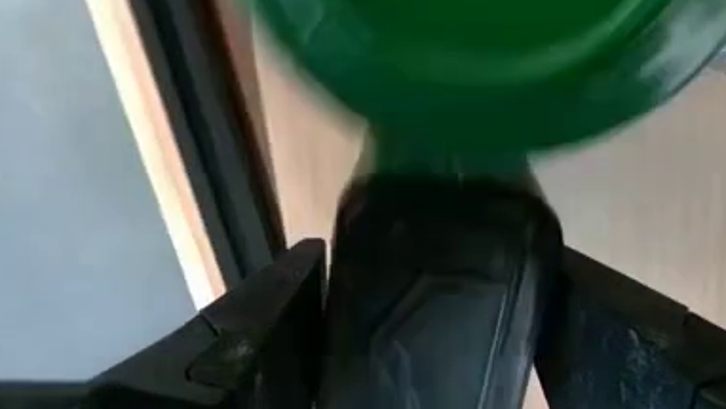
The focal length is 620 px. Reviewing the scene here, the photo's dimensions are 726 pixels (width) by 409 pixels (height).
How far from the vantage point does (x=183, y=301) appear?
0.778 feet

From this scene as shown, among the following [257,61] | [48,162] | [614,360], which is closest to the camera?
[614,360]

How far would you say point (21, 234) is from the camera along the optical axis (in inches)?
9.36

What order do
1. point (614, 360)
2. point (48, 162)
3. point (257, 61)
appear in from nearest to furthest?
point (614, 360) < point (257, 61) < point (48, 162)

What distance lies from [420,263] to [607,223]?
97 mm

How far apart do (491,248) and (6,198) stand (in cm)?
21.2

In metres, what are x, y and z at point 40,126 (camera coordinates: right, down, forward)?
(-0.115, -0.028, 0.220)

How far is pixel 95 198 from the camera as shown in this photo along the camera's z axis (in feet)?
0.747

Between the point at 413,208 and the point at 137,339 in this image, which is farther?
the point at 137,339

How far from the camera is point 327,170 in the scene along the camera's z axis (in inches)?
6.52

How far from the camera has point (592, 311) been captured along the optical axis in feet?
0.263

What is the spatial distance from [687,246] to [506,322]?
0.103 m

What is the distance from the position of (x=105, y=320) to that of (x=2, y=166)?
0.070 m

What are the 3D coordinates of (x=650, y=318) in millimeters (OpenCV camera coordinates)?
(34, 13, 73)

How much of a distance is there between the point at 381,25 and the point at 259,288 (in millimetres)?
38

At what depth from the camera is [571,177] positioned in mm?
161

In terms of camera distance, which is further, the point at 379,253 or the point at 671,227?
the point at 671,227

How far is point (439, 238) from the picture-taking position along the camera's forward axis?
8.5 cm

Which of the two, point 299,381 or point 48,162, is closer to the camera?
point 299,381

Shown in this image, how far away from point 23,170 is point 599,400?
217 millimetres

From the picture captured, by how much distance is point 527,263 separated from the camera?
85 mm

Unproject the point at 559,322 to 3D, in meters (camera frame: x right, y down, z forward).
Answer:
(0.029, 0.017, 0.090)

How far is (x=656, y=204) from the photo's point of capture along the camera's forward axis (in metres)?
0.161
